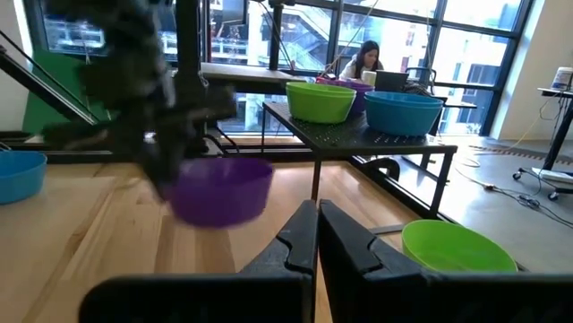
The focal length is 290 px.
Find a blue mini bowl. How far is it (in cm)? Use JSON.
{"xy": [14, 176], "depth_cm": 41.1}
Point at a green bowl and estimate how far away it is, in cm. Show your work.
Location: (317, 107)
Endpoints: (288, 104), (349, 108)
Size in the image = √((349 - 288)² + (108 - 104)²) = 61 px
Real size ≈ 10.0 cm
Distance from the camera = focal length × real size / size in the image = 290 × 10.0 / 61 = 47.5 cm
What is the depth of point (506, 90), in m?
4.52
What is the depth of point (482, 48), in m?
4.14
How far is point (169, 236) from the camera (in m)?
0.38
